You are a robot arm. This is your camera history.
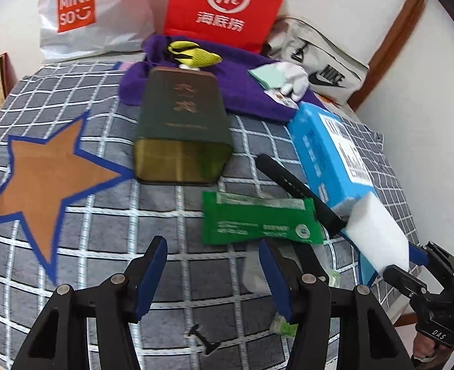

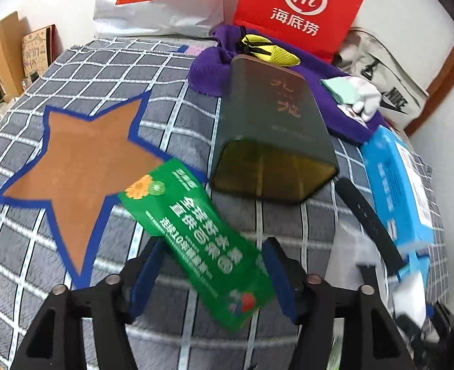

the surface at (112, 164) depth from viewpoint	5.3 inches.
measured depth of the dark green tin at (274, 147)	4.1 inches.
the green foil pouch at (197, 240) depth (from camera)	4.7 inches.
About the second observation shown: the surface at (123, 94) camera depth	6.9 inches.
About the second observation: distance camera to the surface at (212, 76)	7.3 inches.
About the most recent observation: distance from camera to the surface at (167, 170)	5.4 inches.
